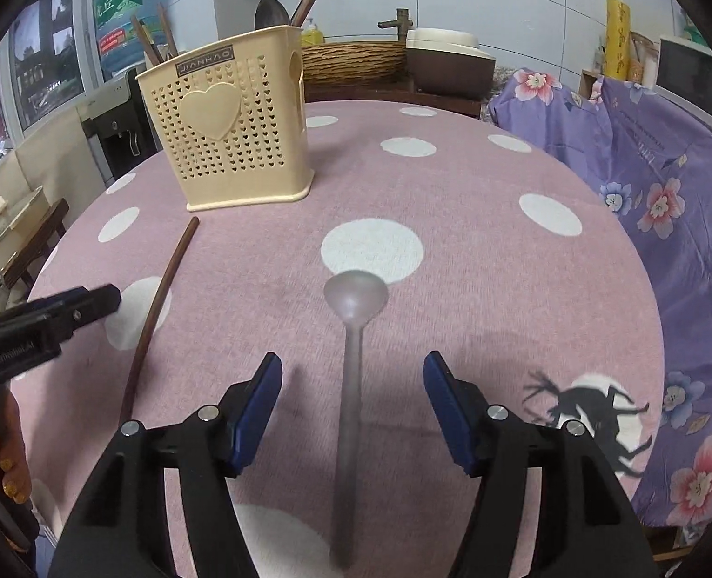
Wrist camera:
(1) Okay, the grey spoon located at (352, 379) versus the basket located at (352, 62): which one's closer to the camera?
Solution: grey spoon
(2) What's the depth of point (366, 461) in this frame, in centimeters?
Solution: 10.9
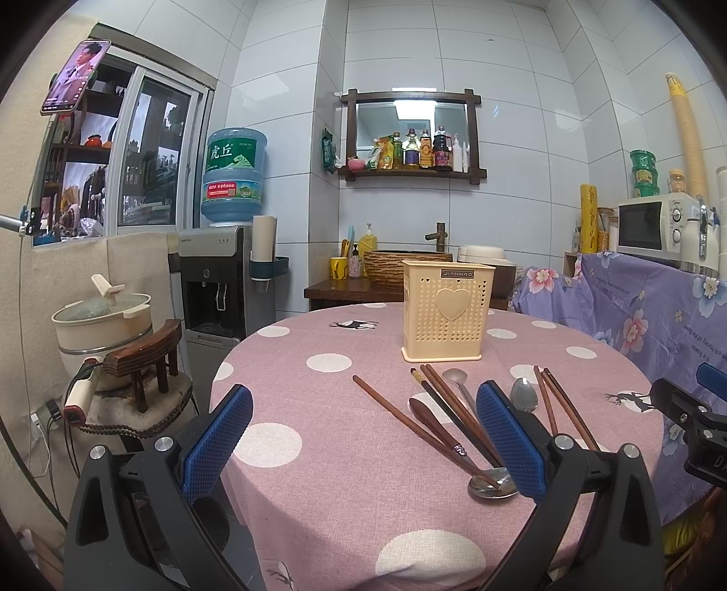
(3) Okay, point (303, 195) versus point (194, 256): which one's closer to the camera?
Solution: point (194, 256)
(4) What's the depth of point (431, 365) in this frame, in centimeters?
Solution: 42.3
